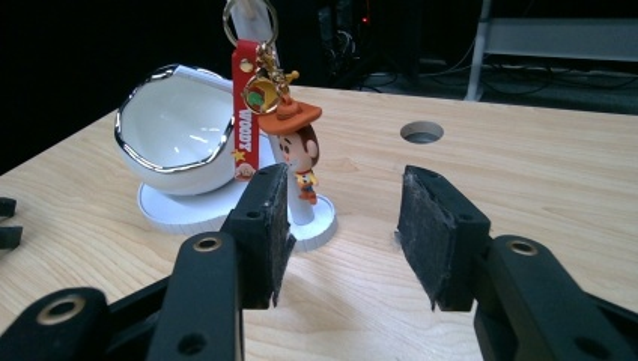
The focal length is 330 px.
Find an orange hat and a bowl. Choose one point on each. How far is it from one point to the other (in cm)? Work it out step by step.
Orange hat: at (295, 113), depth ≈ 19.1 cm
Bowl: at (173, 118), depth ≈ 36.5 cm
Difference across the image ≈ 15.2 cm
Depth difference = 36.5 − 19.1 = 17.4 cm
Total distance = √(difference across the image² + depth difference²) = √(15.2² + 17.4²) = 23.1 cm
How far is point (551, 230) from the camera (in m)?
0.26
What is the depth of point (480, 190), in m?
0.30
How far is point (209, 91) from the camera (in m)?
0.35
